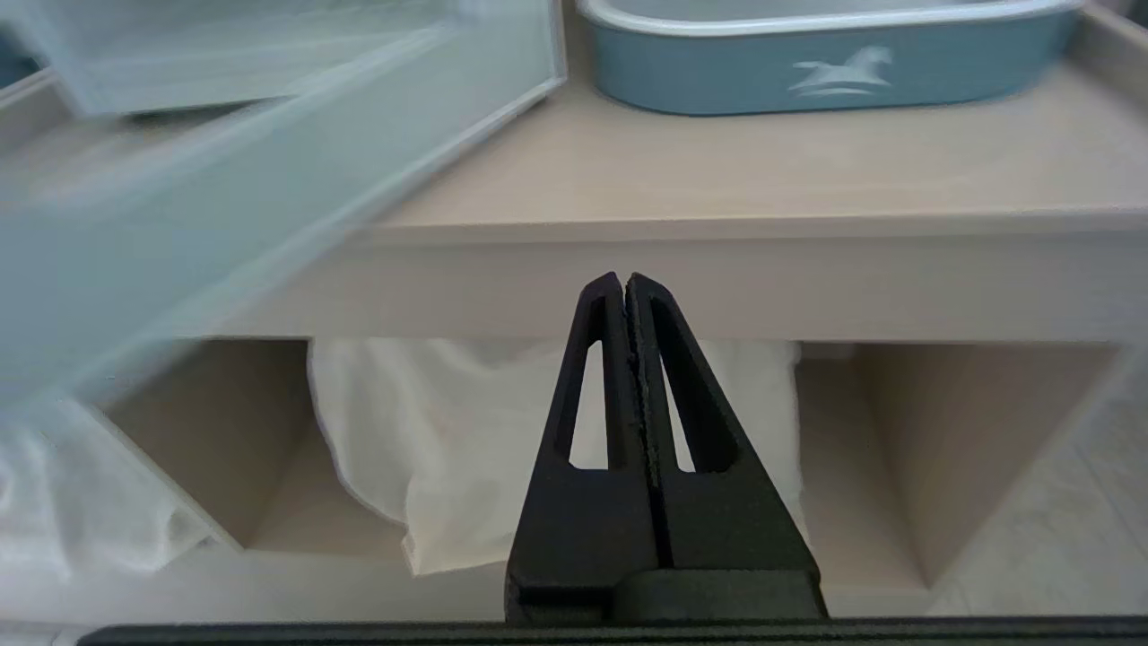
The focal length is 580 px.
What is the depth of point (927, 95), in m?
0.380
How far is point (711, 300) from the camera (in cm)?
35.8
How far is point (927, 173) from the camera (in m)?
0.329
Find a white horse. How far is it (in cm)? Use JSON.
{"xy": [855, 73], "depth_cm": 37.1}
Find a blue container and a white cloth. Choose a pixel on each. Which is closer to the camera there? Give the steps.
Blue container: at (700, 56), depth ≈ 37.4 cm
White cloth: at (432, 406), depth ≈ 61.9 cm
Comparison: 37.4 < 61.9
Closer to the camera: blue container
